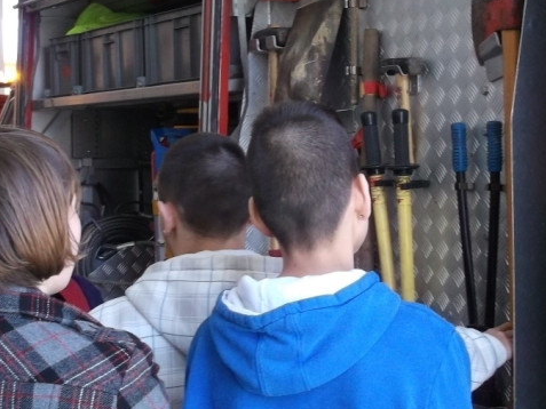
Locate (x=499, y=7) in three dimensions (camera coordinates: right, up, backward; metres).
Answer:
(0.55, 0.48, -2.57)

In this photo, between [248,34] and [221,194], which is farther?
[248,34]

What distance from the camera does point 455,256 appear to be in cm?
287

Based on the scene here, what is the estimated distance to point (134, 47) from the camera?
14.8ft

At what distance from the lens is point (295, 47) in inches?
134

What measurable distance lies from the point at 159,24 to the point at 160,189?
227 centimetres

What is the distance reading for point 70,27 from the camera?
17.2 ft

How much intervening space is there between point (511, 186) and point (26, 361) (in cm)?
143

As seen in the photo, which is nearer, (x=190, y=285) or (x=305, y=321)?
(x=305, y=321)

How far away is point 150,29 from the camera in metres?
4.40

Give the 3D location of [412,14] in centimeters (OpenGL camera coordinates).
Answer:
(40, 55, -305)

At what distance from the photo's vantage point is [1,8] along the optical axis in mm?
11392

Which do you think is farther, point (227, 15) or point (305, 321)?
point (227, 15)

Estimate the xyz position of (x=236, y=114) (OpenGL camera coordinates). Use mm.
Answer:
(-142, 348, -4038)

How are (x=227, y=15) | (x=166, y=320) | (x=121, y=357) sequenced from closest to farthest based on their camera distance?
(x=121, y=357)
(x=166, y=320)
(x=227, y=15)

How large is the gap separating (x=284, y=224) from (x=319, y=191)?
0.08 meters

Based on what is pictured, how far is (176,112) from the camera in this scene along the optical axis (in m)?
5.13

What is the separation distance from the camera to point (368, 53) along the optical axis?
3.14 m

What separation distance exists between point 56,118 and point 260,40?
6.36 feet

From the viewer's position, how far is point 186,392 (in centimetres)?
178

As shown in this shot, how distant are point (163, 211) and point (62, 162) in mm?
676

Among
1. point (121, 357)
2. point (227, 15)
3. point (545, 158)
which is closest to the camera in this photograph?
point (121, 357)

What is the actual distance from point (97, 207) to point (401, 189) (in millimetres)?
2648
